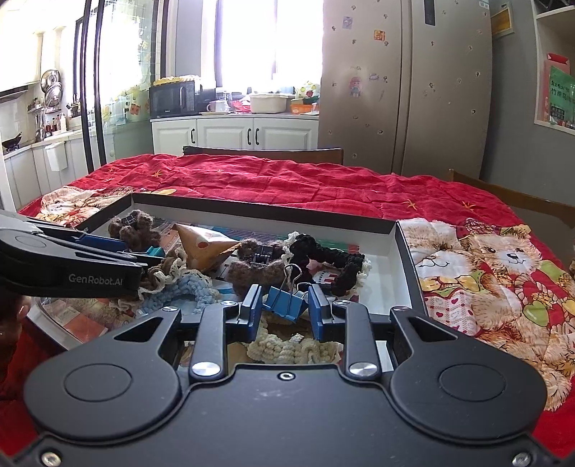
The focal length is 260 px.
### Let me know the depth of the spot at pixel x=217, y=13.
69.9 inches

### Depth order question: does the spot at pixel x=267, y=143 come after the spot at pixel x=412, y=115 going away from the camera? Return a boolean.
True

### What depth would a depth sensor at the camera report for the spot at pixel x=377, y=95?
44.8 inches

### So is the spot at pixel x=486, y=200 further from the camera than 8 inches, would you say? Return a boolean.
True

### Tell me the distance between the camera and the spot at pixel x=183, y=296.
7.2 inches

